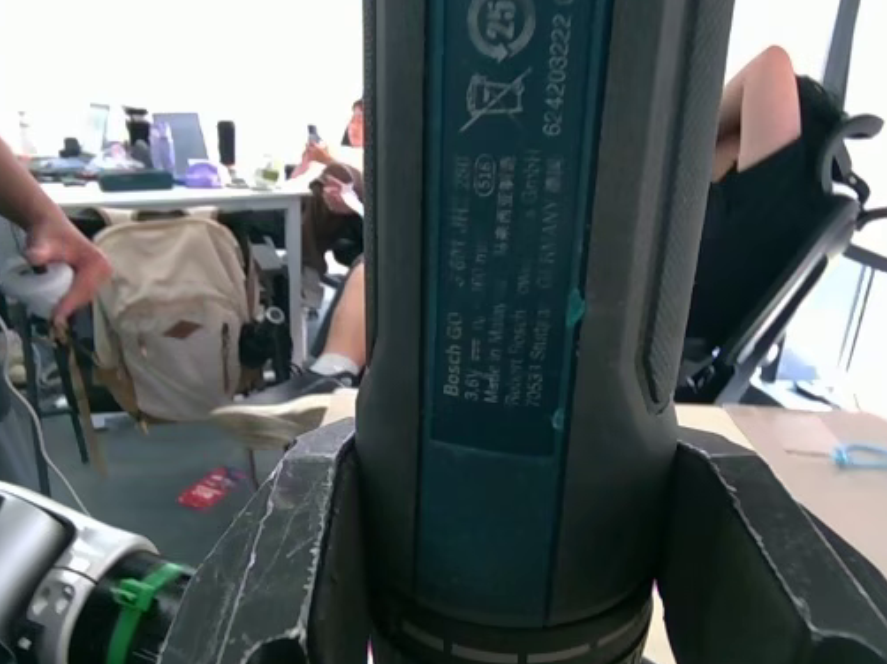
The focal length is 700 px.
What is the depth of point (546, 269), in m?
0.064
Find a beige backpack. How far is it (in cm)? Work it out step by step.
Pixel: (177, 339)
Edges: (174, 218), (174, 421)
Size in the image = 421 - 218 = 203 px
True size ≈ 38.6 cm
Distance = focal length × true size / size in the image = 700 × 38.6 / 203 = 133.1 cm
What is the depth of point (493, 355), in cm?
6.7
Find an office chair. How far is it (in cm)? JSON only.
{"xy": [840, 207], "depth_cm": 111.3}
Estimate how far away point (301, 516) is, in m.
0.068
